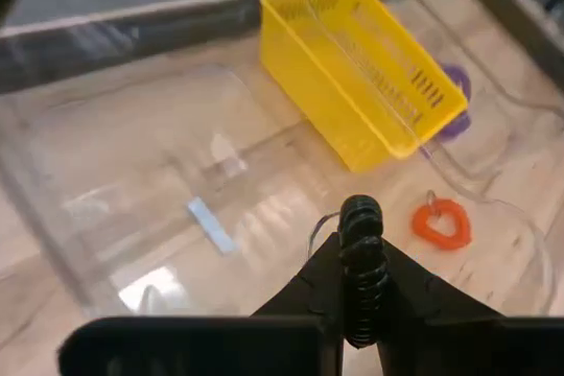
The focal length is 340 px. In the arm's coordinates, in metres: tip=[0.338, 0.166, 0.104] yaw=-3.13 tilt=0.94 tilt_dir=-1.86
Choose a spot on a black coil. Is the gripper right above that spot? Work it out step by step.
Black coil: pixel (359, 228)
Going straight down, the gripper lands at: (271, 314)
Error right in the image ≈ -0.012 m (measured parallel to the ground, though from here the point appears right of the landing spot)
Error up in the image ≈ -0.004 m
Image right, in the arm's axes = (cos(yaw), sin(yaw)) = (cos(-3.13), sin(-3.13)) = (-1.000, -0.012)
Image up, in the arm's axes = (-sin(yaw), cos(yaw)) = (0.012, -1.000)
Move = error right × image right + error up × image up = -0.012 × (-1.000, -0.012) + (-0.004) × (0.012, -1.000) = (0.012, 0.004) m
Goal = tip + move = (0.338, 0.166) + (0.012, 0.004) = (0.350, 0.170) m
Length of the move = √(0.012² + 0.004²) = 0.013 m
Lined up (within 0.02 m)? 0.013 < 0.02, so yes
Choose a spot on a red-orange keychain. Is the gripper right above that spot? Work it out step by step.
Red-orange keychain: pixel (441, 207)
Going straight down, the gripper lands at: (271, 314)
Error right in the image ≈ 0.140 m
Error up in the image ≈ 0.098 m
Image right, in the arm's axes = (cos(yaw), sin(yaw)) = (cos(-3.13), sin(-3.13)) = (-1.000, -0.012)
Image up, in the arm's axes = (-sin(yaw), cos(yaw)) = (0.012, -1.000)
Move = error right × image right + error up × image up = 0.140 × (-1.000, -0.012) + 0.098 × (0.012, -1.000) = (-0.139, -0.100) m
Goal = tip + move = (0.338, 0.166) + (-0.139, -0.100) = (0.199, 0.066) m
Length of the move = √((-0.139)² + (-0.100)²) = 0.171 m
Lined up (within 0.02 m)? 0.171 ≥ 0.02, so no
